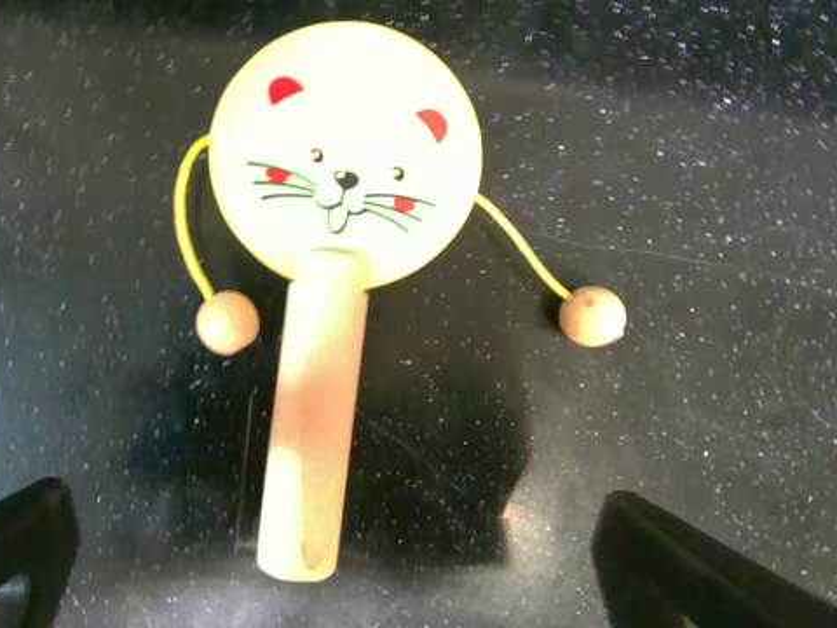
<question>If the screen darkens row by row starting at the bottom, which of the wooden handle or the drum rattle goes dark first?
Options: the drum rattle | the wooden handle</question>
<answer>the wooden handle</answer>
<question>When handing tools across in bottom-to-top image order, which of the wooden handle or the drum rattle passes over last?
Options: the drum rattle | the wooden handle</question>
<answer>the drum rattle</answer>
